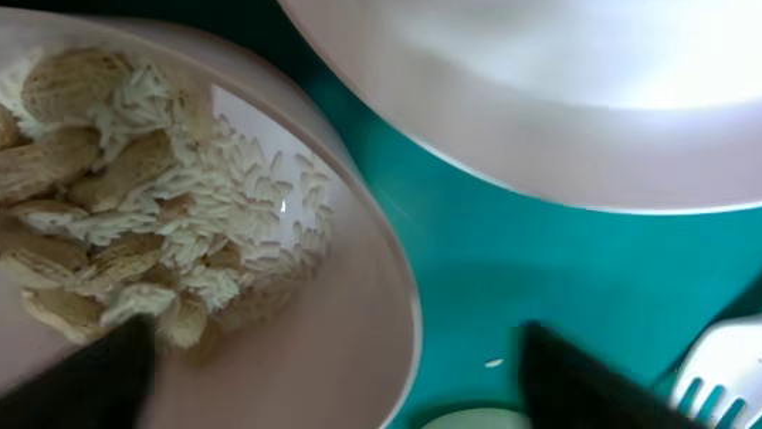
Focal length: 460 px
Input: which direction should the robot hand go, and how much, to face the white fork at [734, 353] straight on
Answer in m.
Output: Right 0.127 metres; down 0.042 metres.
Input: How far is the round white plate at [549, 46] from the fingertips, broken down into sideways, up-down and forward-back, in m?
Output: Right 0.046 metres; up 0.054 metres; forward 0.029 metres.
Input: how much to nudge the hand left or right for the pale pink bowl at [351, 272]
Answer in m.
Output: Right 0.004 metres.
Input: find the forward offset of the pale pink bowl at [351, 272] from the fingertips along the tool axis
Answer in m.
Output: 0.023 metres.
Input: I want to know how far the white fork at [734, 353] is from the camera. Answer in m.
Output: 0.145 metres.
